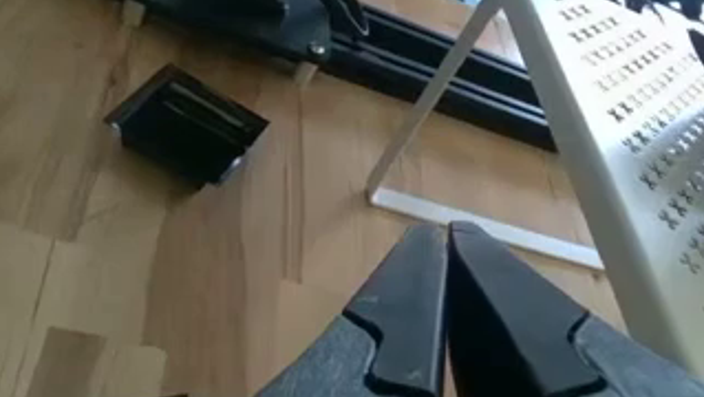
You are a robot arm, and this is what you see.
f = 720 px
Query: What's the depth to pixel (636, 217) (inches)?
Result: about 7.7 in
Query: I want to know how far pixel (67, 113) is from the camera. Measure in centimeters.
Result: about 34.2 cm
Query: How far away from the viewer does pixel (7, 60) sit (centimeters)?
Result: about 34.8 cm
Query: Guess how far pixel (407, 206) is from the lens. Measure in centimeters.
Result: about 40.5 cm
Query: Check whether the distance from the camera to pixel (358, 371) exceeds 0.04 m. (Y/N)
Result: Y
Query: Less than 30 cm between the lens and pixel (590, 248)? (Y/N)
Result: N
